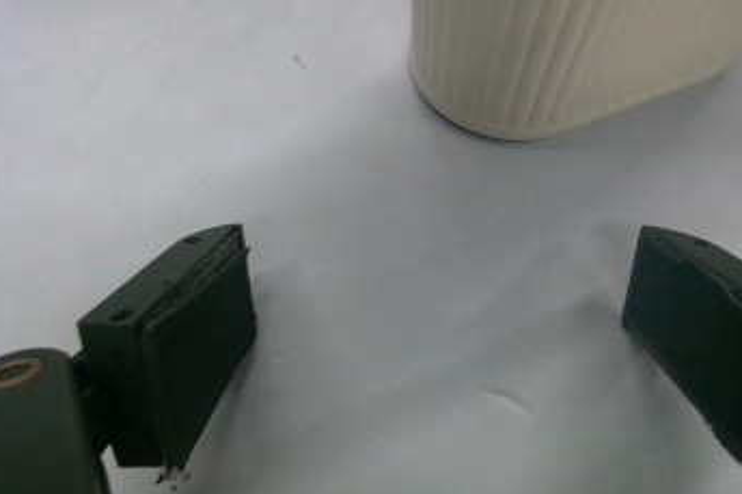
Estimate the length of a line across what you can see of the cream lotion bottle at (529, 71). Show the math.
Physical size ≈ 8.7 cm
Opposite edges: (410, 71), (721, 71)
Size in pixels = 721 - 410 = 311 px
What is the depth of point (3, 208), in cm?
11.2
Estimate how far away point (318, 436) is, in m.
0.093
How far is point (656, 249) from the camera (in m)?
0.079
